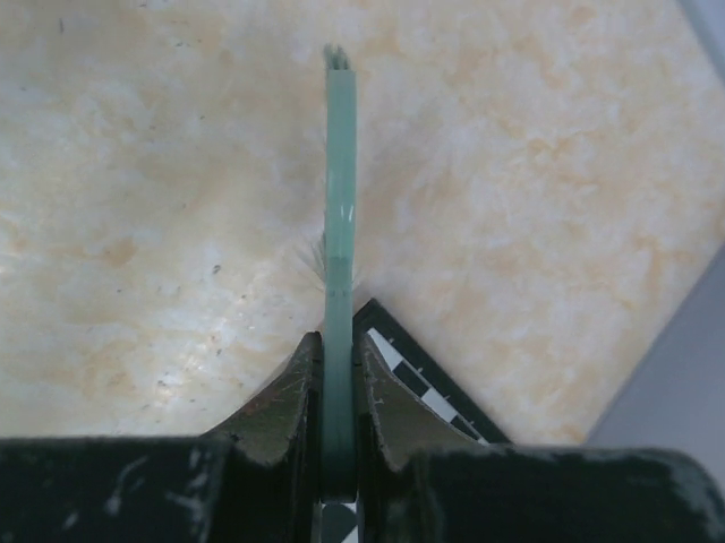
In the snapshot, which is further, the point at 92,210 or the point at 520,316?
the point at 520,316

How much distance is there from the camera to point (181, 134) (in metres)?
0.291

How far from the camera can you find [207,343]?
321 millimetres

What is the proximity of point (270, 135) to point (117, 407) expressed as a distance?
199mm

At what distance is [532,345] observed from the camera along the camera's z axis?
1.391 ft

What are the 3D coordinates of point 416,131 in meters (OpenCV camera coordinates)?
(0.038, -0.098, 0.346)

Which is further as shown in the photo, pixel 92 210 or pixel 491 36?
pixel 491 36

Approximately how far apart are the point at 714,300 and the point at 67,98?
585mm

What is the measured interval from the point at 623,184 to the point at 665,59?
0.110m

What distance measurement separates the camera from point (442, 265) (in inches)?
14.77

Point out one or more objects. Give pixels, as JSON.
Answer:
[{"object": "green brush", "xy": [338, 170]}]

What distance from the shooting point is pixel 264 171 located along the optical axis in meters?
0.313

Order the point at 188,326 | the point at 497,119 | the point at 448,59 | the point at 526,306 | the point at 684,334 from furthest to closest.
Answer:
1. the point at 684,334
2. the point at 526,306
3. the point at 497,119
4. the point at 448,59
5. the point at 188,326

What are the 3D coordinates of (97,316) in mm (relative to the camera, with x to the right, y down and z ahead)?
(-161, 27, 293)

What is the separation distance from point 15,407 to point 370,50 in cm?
31.4

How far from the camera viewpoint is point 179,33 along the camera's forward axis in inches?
11.02

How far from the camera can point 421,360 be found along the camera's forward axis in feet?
1.186

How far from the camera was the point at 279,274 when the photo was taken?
32.9cm
